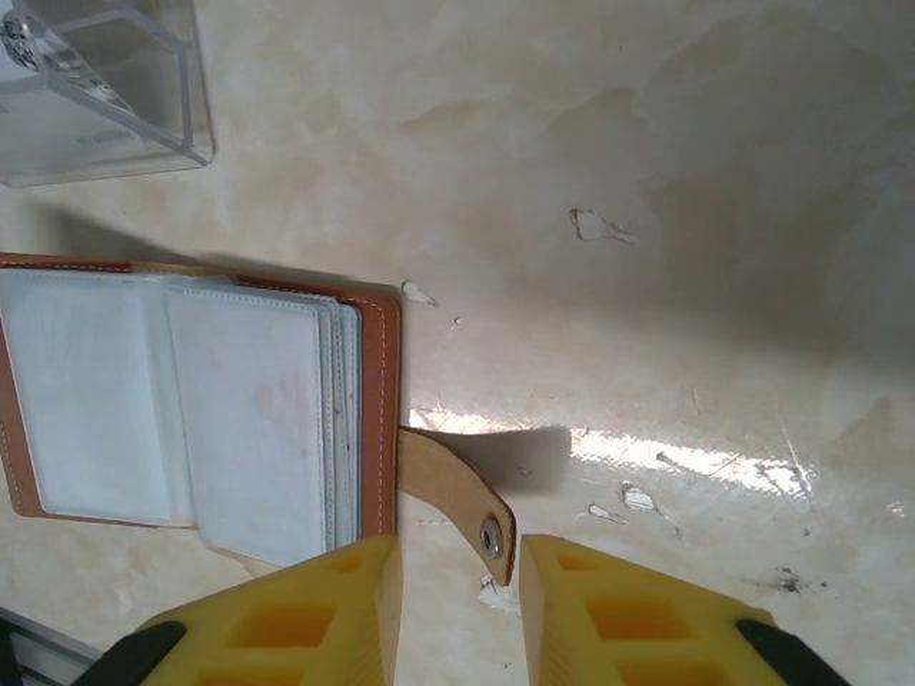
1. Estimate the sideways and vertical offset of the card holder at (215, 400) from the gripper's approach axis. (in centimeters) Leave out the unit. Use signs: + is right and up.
(-7.9, -2.2)
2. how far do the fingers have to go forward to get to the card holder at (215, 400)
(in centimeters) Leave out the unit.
8.9
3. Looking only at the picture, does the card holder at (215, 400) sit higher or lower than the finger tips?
higher
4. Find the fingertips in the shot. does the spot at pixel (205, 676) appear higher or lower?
lower
